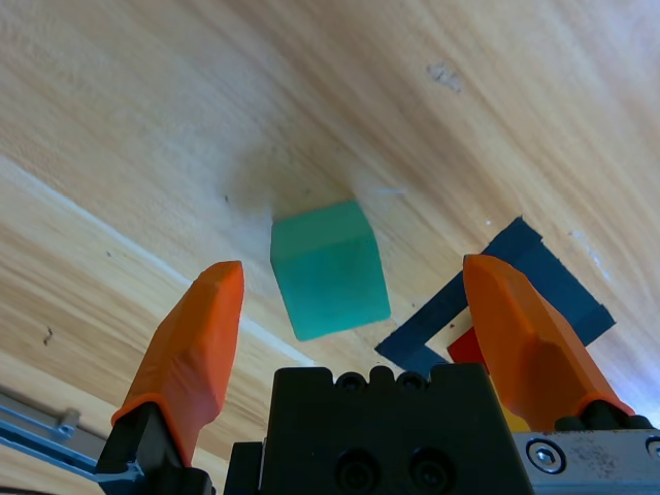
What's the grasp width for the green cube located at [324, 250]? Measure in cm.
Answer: It measures about 4.0 cm.
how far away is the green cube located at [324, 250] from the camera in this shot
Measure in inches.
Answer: Around 6.0 in.
